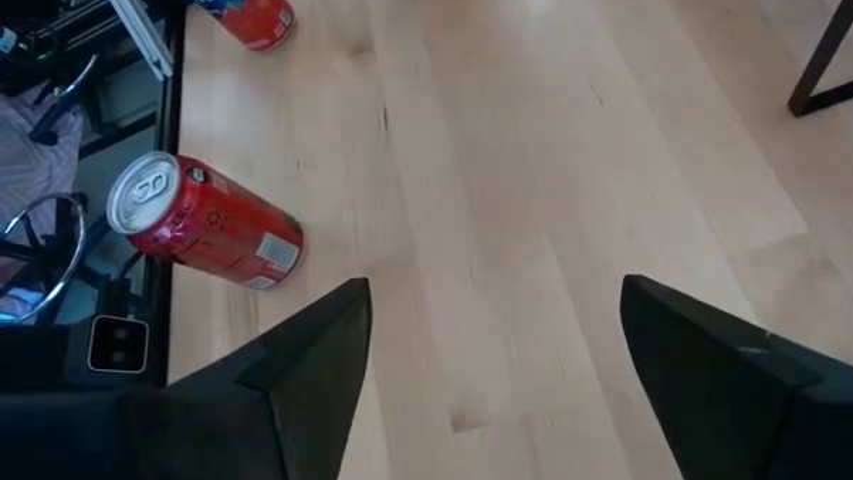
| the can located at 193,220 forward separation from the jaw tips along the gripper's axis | 162mm |
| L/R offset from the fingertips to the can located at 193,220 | left: 166mm |
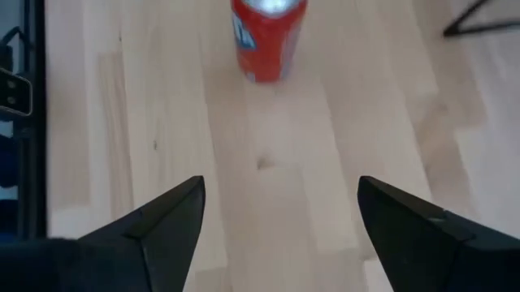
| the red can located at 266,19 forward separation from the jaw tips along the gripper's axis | 125mm |
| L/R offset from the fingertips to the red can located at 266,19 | left: 6mm |
